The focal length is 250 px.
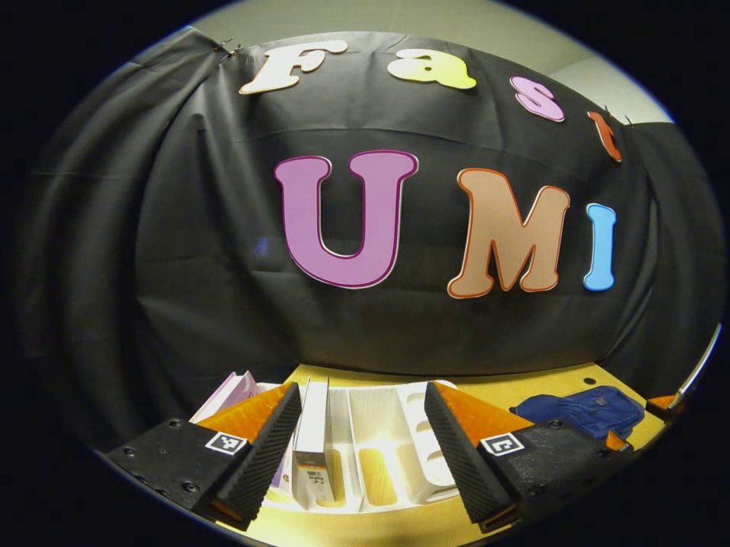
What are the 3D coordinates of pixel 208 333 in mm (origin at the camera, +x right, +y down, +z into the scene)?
(-431, 185, 553)

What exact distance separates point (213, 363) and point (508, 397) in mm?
856

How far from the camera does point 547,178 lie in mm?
402

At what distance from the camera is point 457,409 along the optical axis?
0.102m

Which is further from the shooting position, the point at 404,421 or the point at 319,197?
the point at 319,197

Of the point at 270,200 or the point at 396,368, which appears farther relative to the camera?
the point at 396,368

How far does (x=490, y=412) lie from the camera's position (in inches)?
3.61

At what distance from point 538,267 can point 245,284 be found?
0.734 m

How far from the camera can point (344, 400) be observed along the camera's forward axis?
13.41 inches

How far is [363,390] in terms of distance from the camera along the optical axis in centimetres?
34.4

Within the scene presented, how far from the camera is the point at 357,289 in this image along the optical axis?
1.746 ft

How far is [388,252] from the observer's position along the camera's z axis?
47.0cm

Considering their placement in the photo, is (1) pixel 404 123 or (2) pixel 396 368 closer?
(1) pixel 404 123

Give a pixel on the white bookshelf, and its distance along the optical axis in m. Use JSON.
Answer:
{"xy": [404, 432], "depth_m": 0.288}

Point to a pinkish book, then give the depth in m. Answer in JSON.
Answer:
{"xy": [228, 393], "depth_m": 0.225}

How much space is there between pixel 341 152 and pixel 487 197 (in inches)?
12.68

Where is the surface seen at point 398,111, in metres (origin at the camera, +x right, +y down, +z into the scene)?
(0.073, -0.407, 0.420)

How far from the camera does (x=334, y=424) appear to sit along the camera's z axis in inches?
13.76

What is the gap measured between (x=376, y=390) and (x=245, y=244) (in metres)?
0.466
